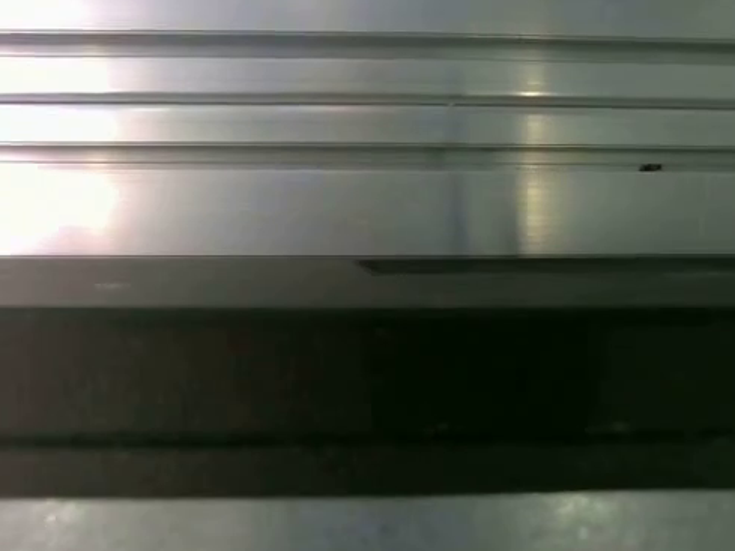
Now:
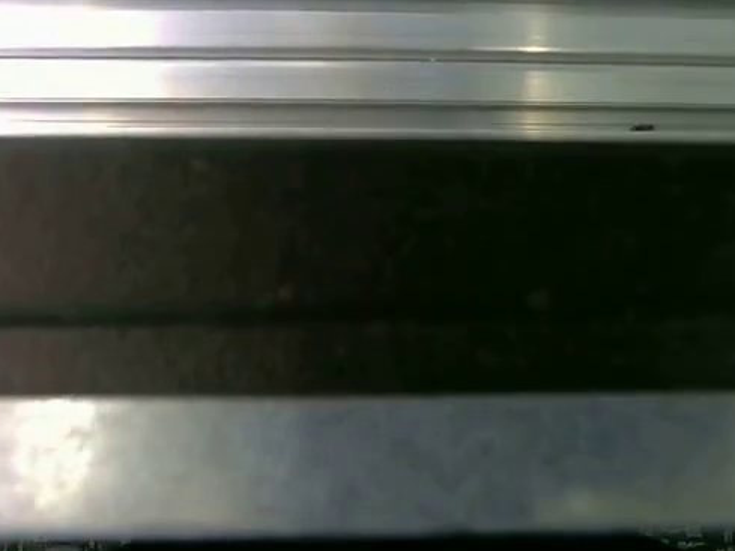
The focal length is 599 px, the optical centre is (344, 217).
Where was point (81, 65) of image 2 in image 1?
[84, 114]
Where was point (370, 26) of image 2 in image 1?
[375, 77]
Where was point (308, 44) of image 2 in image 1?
[313, 94]
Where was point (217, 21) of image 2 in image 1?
[221, 71]
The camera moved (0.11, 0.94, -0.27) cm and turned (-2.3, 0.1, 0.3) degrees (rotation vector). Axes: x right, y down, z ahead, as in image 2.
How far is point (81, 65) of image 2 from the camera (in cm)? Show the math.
In image 1: (84, 114)
Lens distortion: small
Without the rotation = (84, 114) rotated by (2.3, -0.1, -0.3) degrees = (80, 90)
Shift in y = 90 − 65 = 25 px
Pixels from centre = 90 − 217 = -127 px
Depth = (focal length × move down − pixels from centre × move ahead) ÷ shift = (599 × 0.94 − (-127) × (-0.27)) ÷ 25 = (563.06 − 34.29) ÷ 25 = 528.77 ÷ 25 = 21.2 cm
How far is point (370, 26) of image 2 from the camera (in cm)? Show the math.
In image 1: (375, 77)
Lens distortion: small
Without the rotation = (375, 77) rotated by (2.3, -0.1, -0.3) degrees = (373, 51)
Shift in y = 51 − 26 = 25 px
Pixels from centre = 51 − 217 = -166 px
Depth = (focal length × move down − pixels from centre × move ahead) ÷ shift = (599 × 0.94 − (-166) × (-0.27)) ÷ 25 = (563.06 − 44.82) ÷ 25 = 518.24 ÷ 25 = 20.7 cm
